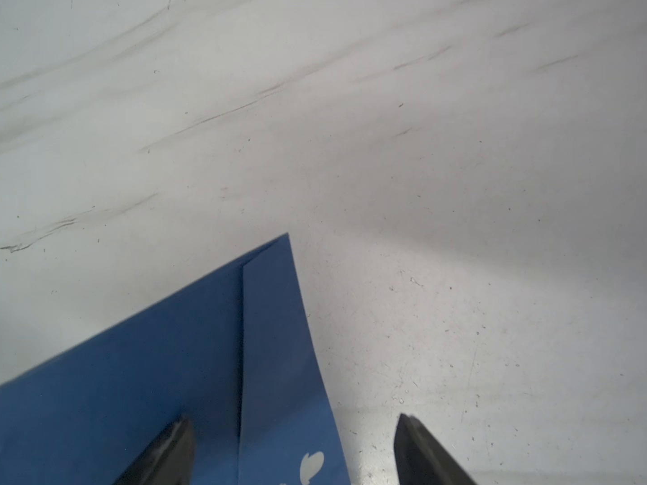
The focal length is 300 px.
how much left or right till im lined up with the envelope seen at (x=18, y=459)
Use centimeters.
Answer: left 7.0
